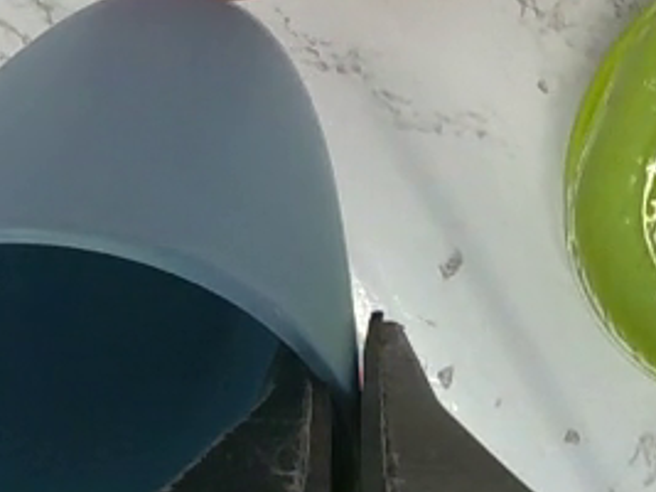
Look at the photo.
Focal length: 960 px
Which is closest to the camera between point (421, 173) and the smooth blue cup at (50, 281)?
The smooth blue cup at (50, 281).
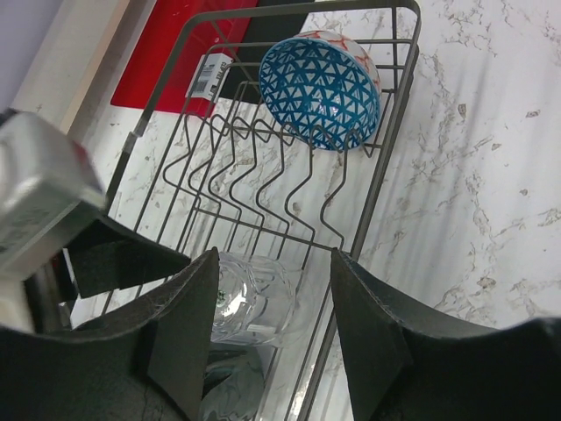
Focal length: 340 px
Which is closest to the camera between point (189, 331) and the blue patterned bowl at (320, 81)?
Point (189, 331).
